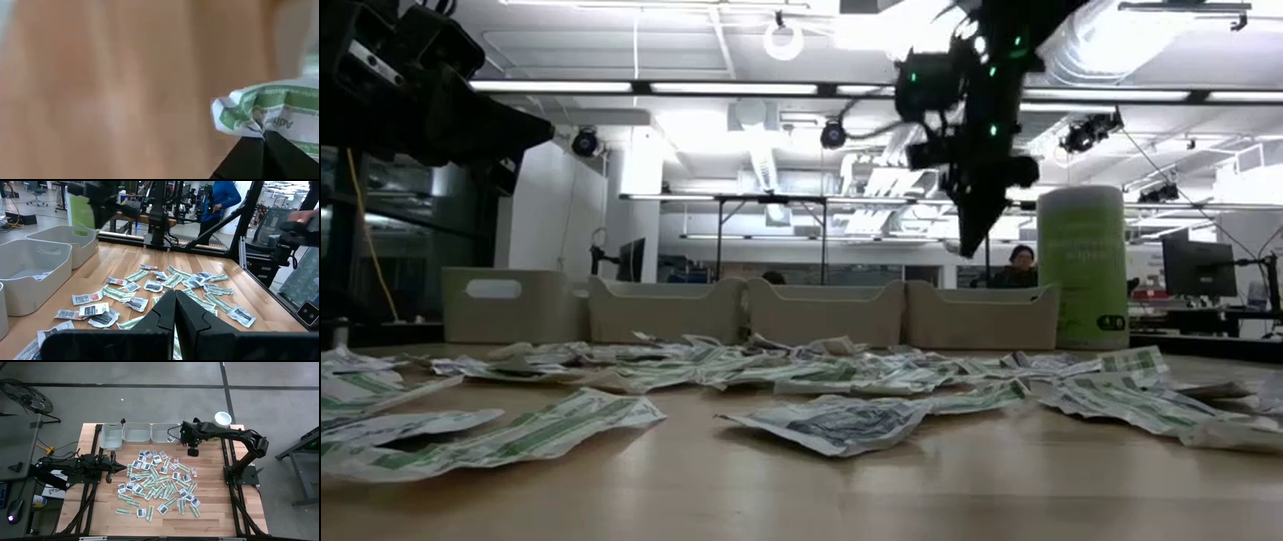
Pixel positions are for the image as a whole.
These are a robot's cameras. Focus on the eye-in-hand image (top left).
What's the distance from my viewpoint to the point at 242,63 in centimetres?
Answer: 20.9 centimeters
What depth would a depth sensor at the camera report for the point at 195,29 in centimetres?
Answer: 20.4 centimeters
In this picture, how far from the camera is the point at 281,10 in centimetres?
Answer: 20.2 centimeters
Tell me the distance from the viewpoint to the point at 274,65. [centimetres]
Answer: 21.0 centimeters
The point at 81,99 is less than 45 centimeters from camera, true? Answer yes or no.
Answer: yes
